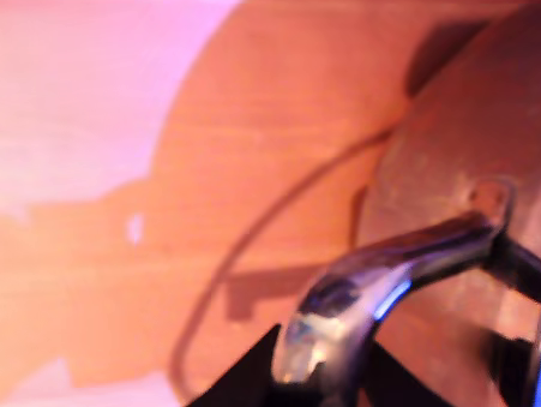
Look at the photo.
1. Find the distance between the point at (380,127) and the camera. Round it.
8 inches
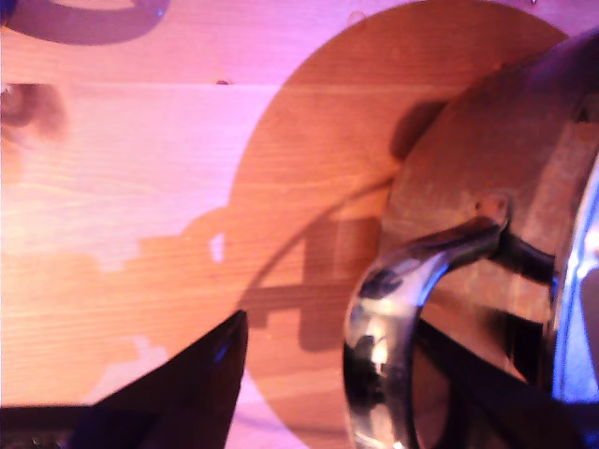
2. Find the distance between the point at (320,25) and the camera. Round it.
7 inches
